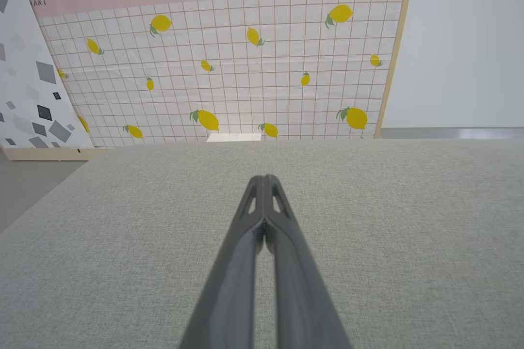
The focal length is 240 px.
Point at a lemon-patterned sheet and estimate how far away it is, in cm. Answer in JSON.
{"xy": [183, 71], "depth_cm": 88.4}
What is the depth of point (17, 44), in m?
0.880
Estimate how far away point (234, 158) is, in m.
0.404
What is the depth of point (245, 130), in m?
0.997
